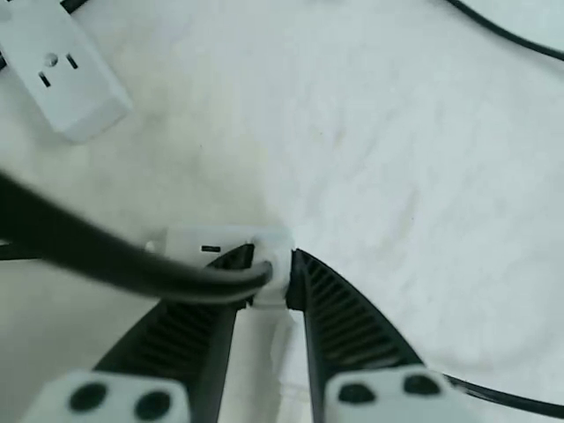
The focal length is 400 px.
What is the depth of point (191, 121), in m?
0.168
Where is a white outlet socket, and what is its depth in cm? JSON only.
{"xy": [62, 74], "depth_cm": 14.9}
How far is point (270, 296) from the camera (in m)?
0.123
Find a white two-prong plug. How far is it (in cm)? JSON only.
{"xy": [278, 275], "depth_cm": 12.5}
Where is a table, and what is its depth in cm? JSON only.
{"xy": [422, 132], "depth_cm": 17.3}
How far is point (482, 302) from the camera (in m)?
0.165
